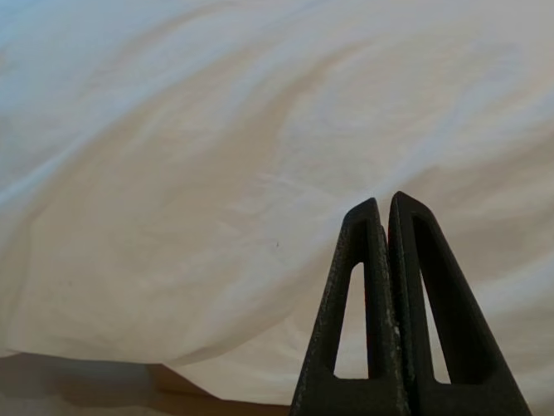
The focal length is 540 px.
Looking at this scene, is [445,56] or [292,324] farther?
[292,324]

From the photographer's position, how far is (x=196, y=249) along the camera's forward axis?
0.495 meters

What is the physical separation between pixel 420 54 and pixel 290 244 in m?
0.194

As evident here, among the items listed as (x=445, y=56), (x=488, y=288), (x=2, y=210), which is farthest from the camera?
(x=2, y=210)

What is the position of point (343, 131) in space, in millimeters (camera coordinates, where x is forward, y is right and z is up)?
(447, 57, 63)

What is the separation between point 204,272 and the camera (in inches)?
19.56

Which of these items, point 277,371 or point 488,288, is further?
point 277,371

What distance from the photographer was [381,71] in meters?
0.451

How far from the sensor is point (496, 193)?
1.307ft

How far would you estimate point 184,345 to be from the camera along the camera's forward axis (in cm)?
52.9

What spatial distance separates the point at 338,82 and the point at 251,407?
0.579m

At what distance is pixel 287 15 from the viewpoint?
19.95 inches

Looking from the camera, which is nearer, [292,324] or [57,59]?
[292,324]

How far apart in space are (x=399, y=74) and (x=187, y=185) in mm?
206

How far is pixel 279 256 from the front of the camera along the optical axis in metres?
0.466

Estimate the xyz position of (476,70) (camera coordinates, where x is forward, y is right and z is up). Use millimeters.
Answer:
(430, 164, 112)

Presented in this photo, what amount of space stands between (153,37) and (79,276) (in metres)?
0.237

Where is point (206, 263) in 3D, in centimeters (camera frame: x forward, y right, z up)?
(49.5, -6.1, -5.0)

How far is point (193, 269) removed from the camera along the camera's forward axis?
499 millimetres

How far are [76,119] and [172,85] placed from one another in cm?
9.8

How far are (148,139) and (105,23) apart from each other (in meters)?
0.150

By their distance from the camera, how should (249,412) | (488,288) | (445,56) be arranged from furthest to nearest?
(249,412) → (445,56) → (488,288)

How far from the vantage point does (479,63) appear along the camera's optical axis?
0.433 m
